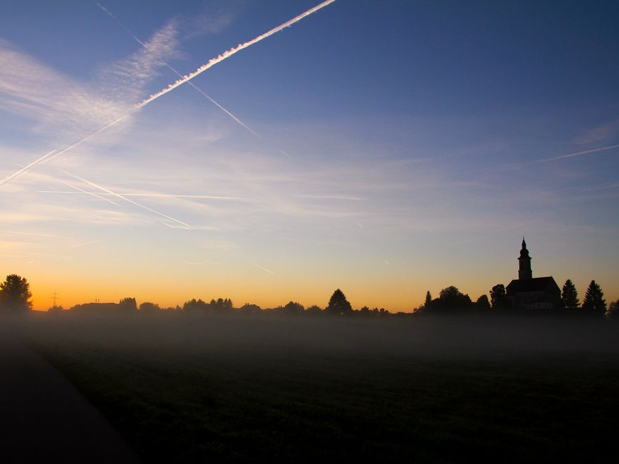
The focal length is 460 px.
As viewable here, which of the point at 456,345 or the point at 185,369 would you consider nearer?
the point at 185,369

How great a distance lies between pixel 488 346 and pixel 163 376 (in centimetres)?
5810

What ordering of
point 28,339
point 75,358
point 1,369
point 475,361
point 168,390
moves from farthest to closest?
point 28,339, point 475,361, point 75,358, point 1,369, point 168,390

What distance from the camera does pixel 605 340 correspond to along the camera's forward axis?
265 ft

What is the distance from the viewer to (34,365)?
2756cm

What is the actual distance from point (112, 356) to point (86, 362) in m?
6.00

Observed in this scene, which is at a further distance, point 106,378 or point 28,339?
point 28,339

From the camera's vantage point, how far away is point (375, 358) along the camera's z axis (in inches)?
1709

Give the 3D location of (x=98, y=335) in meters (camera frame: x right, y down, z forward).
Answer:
(-33.88, 16.65, 73.20)

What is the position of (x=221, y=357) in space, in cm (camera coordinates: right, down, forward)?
(-761, 1083, 3943)

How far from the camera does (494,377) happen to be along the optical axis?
28.9 metres

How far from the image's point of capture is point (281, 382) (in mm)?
24536

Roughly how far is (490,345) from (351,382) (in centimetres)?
5467

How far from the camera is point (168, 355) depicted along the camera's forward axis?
39799mm

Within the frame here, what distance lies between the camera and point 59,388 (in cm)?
1916

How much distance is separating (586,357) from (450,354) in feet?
44.3

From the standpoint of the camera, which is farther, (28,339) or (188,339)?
(188,339)

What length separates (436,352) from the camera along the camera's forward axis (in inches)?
2203

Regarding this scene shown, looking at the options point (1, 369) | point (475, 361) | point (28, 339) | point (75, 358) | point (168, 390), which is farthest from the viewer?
point (28, 339)

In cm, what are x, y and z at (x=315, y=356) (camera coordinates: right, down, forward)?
(52, 1195, 4418)

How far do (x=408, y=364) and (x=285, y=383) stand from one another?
55.3 feet

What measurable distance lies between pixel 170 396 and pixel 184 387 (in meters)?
3.07

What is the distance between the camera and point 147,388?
20066mm
